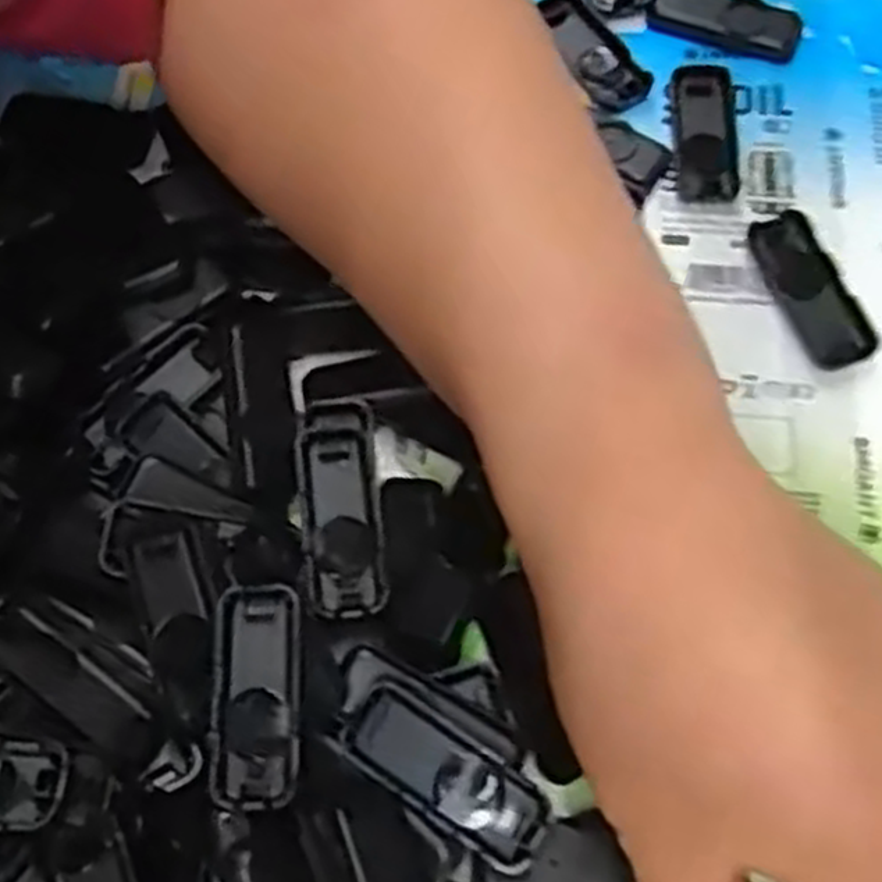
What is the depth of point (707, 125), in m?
0.310
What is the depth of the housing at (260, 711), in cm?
23.8
